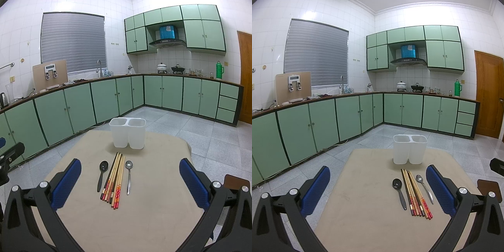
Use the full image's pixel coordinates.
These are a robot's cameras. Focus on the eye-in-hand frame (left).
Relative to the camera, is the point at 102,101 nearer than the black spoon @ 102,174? No.
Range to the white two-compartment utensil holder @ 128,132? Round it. 20 inches.
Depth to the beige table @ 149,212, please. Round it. 10 inches.
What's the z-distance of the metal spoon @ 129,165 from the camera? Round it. 17 inches.
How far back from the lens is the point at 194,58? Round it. 78 inches.
